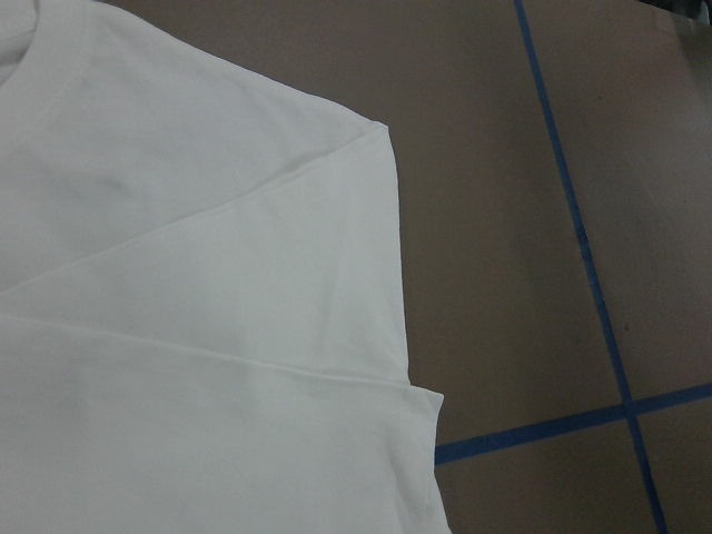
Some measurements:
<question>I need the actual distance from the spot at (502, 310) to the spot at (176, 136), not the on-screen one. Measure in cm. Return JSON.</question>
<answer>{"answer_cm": 22.4}</answer>
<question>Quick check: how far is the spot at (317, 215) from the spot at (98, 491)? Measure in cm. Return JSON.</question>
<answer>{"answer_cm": 17.6}</answer>
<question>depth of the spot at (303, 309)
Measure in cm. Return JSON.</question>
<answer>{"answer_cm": 28.4}</answer>
